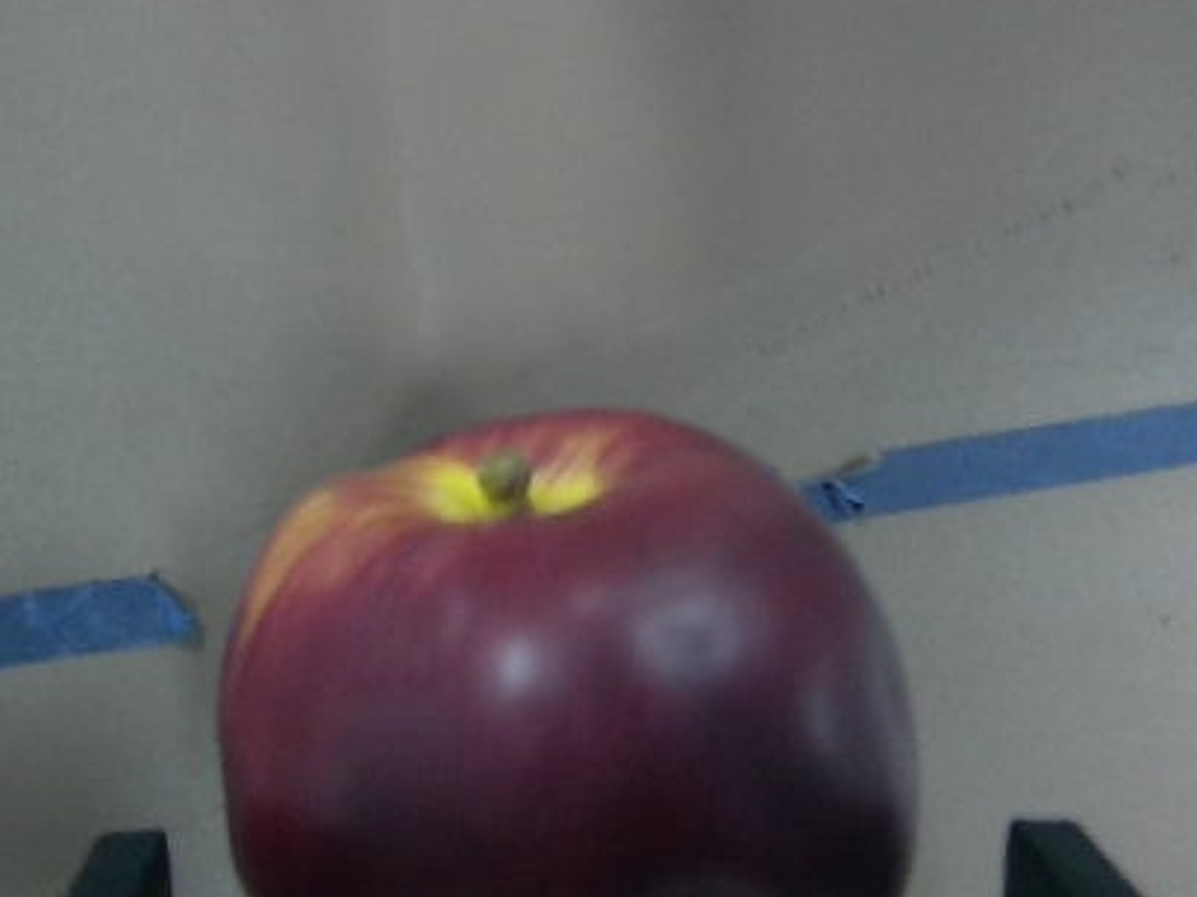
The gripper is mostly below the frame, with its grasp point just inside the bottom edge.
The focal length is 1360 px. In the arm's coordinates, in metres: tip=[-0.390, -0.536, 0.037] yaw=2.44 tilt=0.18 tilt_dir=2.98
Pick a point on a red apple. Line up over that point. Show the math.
Red apple: at (566, 713)
Where the gripper would land: (578, 856)
Offset right in the picture ≈ -0.002 m
Offset up in the picture ≈ 0.018 m
Picture right, in the arm's axes = (cos(yaw), sin(yaw)) = (cos(2.44), sin(2.44)) = (-0.764, 0.645)
Picture up, in the arm's axes = (-sin(yaw), cos(yaw)) = (-0.645, -0.764)
Move = offset right · picture right + offset up · picture up = -0.002 · (-0.764, 0.645) + 0.018 · (-0.645, -0.764) = (-0.010, -0.015) m
Target = tip + move = (-0.390, -0.536) + (-0.010, -0.015) = (-0.400, -0.551) m
Length of the move = √((-0.010)² + (-0.015)²) = 0.018 m
Lined up already (within 0.02 m)? 0.018 < 0.02, so yes
